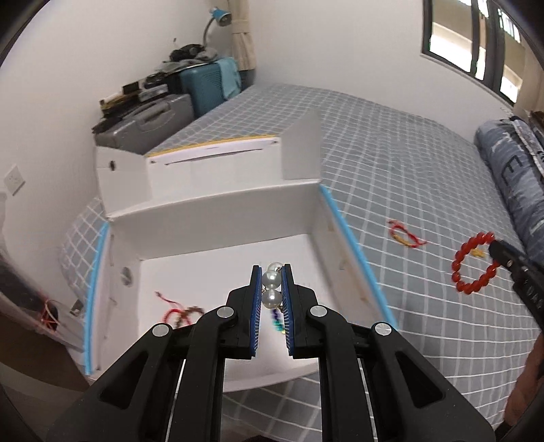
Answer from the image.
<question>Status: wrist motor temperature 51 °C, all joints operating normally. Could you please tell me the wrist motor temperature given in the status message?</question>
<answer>The wrist motor temperature is 51 °C.</answer>
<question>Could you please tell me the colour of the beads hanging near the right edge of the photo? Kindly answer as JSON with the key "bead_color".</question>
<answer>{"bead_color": "red"}</answer>
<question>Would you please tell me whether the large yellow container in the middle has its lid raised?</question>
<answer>Yes, but the container is white.</answer>
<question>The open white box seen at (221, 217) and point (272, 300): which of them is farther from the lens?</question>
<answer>The open white box seen at (221, 217).</answer>
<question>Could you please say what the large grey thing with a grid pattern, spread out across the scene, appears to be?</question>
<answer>It appears to be a quilted bed covering.</answer>
